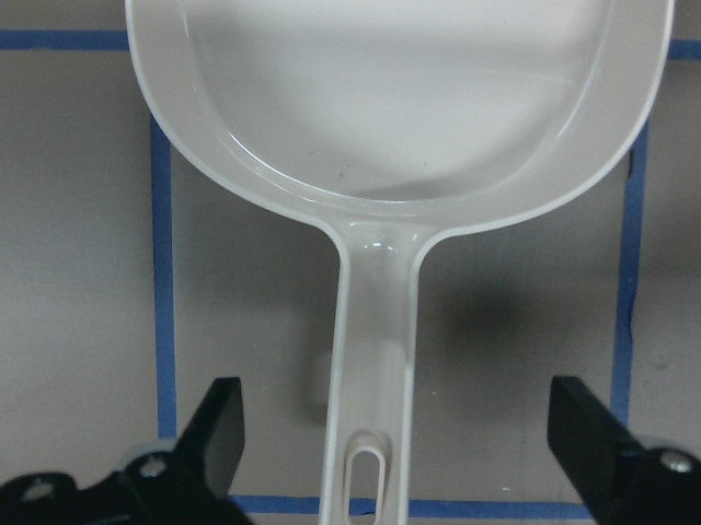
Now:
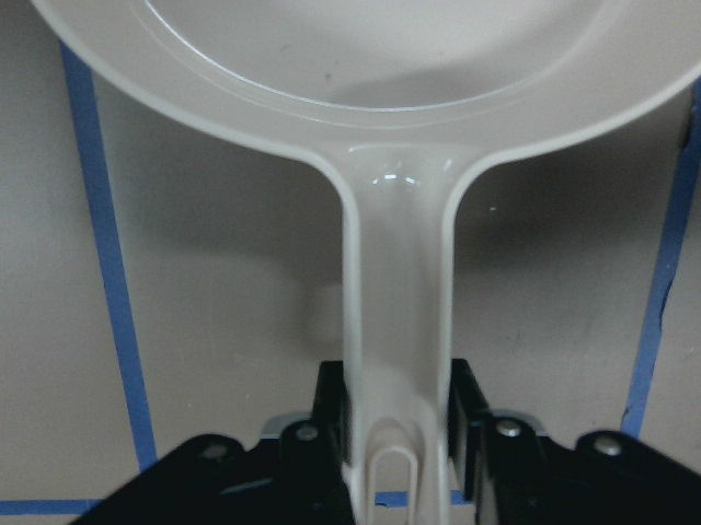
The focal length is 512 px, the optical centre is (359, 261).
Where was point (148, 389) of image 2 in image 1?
[177, 378]
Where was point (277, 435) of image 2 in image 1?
on the gripper
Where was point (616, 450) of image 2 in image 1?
on the gripper
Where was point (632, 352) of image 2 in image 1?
[607, 360]
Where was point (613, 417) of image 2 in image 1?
hidden
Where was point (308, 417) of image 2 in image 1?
on the gripper
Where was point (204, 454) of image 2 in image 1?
on the gripper
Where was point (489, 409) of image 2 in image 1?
on the gripper
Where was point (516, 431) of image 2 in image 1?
on the gripper
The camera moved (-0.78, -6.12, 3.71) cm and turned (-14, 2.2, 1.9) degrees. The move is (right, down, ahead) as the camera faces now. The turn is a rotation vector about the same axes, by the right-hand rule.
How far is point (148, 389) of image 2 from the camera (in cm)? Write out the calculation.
In image 1: (177, 378)
Lens distortion: small
Corrected for the turn = (177, 378) rotated by (14, -2.2, -1.9) degrees = (162, 258)
Parallax in y = 258 - 389 = -131 px
Pixels from centre = 258 - 261 = -3 px
Depth = (focal length * move down - pixels from centre * move ahead) / parallax = (512 * (-6.12) - (-3) * 3.71) / (-131) = (-3133.44 - (-11.13)) / (-131) = -3122.31 / (-131) = 23.8 cm
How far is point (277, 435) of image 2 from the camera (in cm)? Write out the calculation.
In image 1: it moves with the camera, so can't triangulate
Depth by eye: about 10.9 cm
